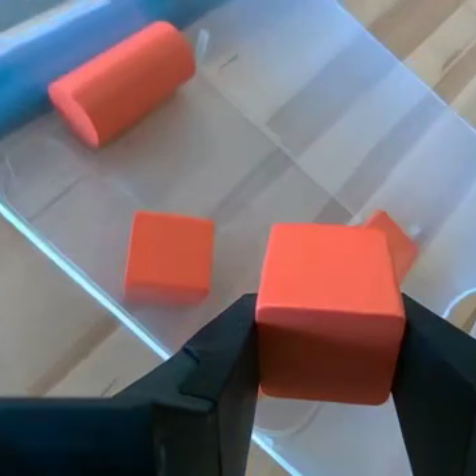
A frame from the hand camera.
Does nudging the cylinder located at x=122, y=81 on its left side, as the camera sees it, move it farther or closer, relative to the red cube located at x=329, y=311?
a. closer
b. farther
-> a.
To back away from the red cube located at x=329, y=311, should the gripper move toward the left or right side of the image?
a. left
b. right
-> a.
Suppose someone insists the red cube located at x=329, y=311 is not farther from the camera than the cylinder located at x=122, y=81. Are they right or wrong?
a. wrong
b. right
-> b.
